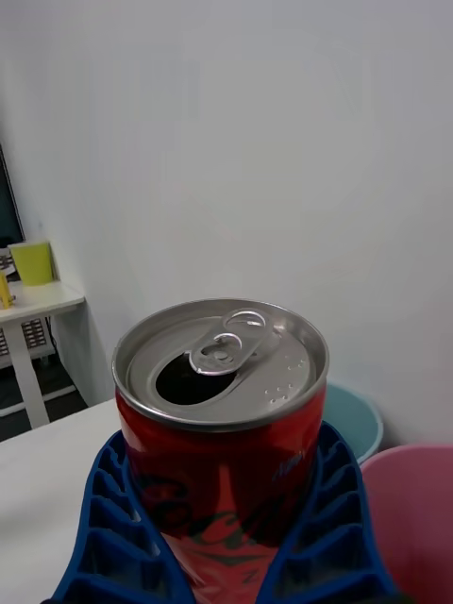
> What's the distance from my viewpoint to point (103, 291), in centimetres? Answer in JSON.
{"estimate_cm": 119.7}
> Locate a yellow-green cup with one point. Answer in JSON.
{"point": [33, 261]}
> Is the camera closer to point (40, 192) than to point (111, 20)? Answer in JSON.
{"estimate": false}
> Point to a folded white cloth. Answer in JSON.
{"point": null}
